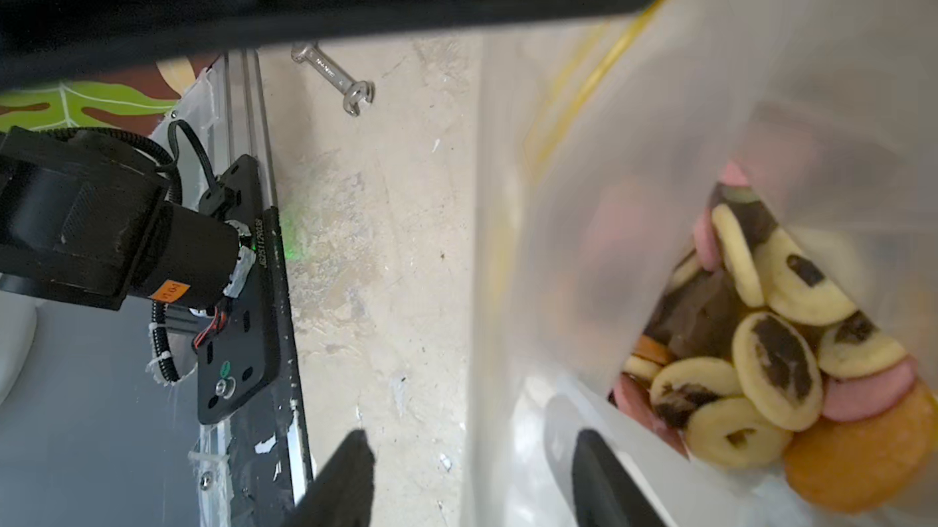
the cookies @ (780, 355) z distance from camera:
12.6 cm
end effector lateral offset to the cookies @ (780, 355):
Right by 8.7 cm
